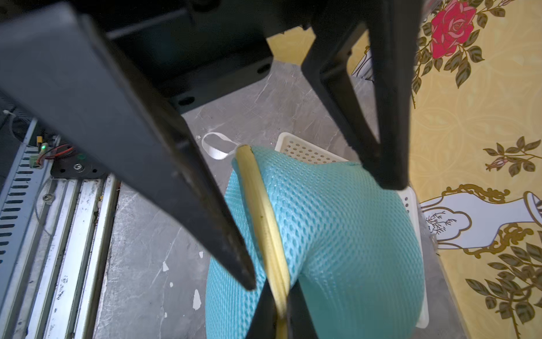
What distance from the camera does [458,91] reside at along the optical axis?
0.473 metres

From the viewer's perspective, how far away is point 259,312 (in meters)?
0.069

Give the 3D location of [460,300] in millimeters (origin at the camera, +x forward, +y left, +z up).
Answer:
(461, -467, -300)

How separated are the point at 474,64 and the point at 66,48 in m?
0.698

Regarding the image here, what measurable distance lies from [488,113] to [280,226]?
1.991ft

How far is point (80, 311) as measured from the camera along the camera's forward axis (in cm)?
29.1

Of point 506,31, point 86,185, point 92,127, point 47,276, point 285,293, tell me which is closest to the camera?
point 92,127

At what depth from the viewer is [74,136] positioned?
0.149 ft

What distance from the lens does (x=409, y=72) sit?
2.38 inches

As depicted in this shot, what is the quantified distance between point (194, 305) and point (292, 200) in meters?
0.328

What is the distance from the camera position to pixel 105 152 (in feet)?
0.158

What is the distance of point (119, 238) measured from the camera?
1.108ft

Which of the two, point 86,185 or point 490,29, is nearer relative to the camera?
point 86,185

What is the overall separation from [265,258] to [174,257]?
328 mm

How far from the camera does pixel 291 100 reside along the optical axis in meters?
0.575

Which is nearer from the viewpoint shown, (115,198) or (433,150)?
(115,198)

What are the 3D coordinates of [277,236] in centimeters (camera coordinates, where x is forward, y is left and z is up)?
(8.5, -0.3, -2.7)
